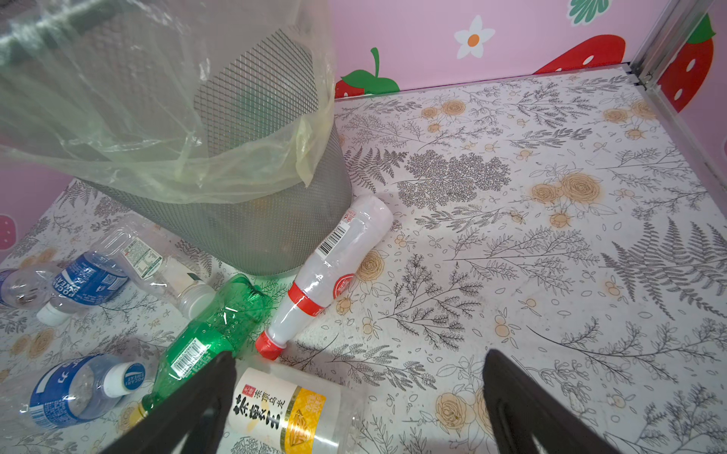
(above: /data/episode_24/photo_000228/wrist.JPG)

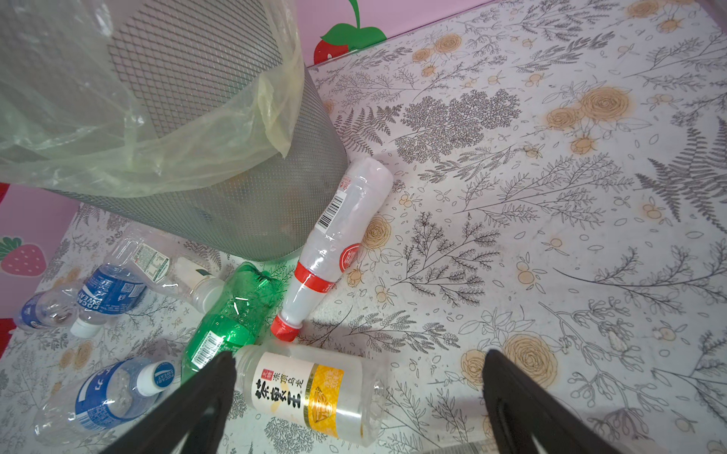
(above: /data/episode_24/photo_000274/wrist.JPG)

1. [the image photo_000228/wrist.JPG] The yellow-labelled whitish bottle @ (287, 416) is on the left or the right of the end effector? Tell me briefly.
From what I can see, left.
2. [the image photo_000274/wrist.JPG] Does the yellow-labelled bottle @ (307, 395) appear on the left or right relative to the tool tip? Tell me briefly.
From what I can see, left.
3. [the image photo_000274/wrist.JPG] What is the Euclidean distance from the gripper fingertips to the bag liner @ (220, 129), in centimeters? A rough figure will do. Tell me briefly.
approx 15 centimetres
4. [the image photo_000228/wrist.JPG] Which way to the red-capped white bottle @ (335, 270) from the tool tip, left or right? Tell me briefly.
I'd say left.
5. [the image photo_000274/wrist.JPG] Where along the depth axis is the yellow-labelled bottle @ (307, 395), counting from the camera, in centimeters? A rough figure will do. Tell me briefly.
About 21 centimetres from the camera.
